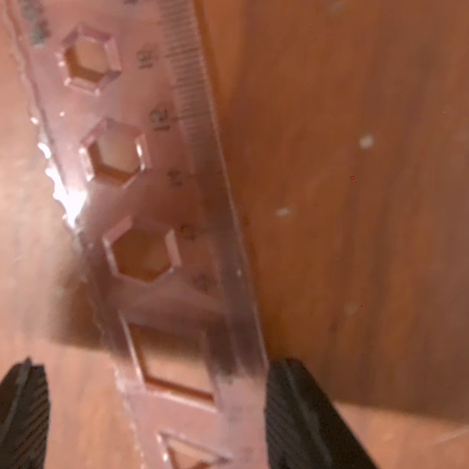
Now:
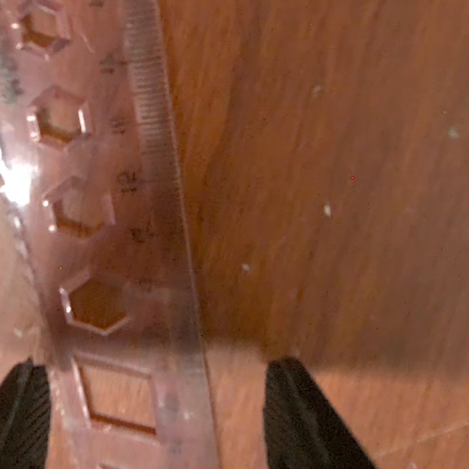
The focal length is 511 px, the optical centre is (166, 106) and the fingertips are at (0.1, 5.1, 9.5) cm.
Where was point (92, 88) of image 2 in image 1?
[117, 22]
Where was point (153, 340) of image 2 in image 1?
[202, 294]
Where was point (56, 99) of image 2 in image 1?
[83, 37]
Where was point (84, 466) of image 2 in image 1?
[143, 433]
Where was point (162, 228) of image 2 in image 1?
[200, 168]
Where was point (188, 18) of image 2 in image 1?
out of view
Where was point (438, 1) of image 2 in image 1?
out of view
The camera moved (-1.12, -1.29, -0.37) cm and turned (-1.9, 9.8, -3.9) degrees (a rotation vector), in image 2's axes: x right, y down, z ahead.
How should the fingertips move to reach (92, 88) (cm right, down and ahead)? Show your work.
Match in image 1: (117, 22)
Lens distortion: small
With the camera's turn undone = (117, 22) rotated by (1.9, -9.8, 3.9) degrees = (33, -5)
Disparity in y = -5 - 88 = -93 px
Pixels from centre = -5 - 106 = -111 px
Depth = (focal length · move down - pixels from centre · move ahead) / disparity = (511 · (-1.29) - (-111) · (-0.37)) / (-93) = (-659.19 - 41.07) / (-93) = -700.26 / (-93) = 7.5 cm
Right of the camera = (x - centre x) · depth / focal length = (92 - 166) · 7.5 / 511 = -1.1 cm
Down from the camera = (y - centre y) · depth / focal length = (88 - 106) · 7.5 / 511 = -0.3 cm
From the fingertips = (right, down, depth) - fingertips = (-1.1, -0.3, 7.5) - (0.1, 5.1, 9.5) = (-1.2, -5.4, -2.0) cm
Between the fingers? no
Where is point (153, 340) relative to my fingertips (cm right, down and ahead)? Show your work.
Match in image 1: (202, 294)
Lens distortion: small
With the camera's turn undone = (202, 294) rotated by (1.9, -9.8, 3.9) degrees = (102, 275)
Disparity in y = 275 - 340 = -65 px
Pixels from centre = 275 - 106 = 169 px
Depth = (focal length · move down - pixels from centre · move ahead) / disparity = (511 · (-1.29) - 169 · (-0.37)) / (-65) = (-659.19 - (-62.53)) / (-65) = -596.66 / (-65) = 9.2 cm
Right of the camera ≈ -0.2 cm
Down from the camera ≈ 3.9 cm
From the fingertips = (right, down, depth) - fingertips = (-0.2, 3.9, 9.2) - (0.1, 5.1, 9.5) = (-0.3, -1.2, -0.3) cm
Between the fingers? maybe
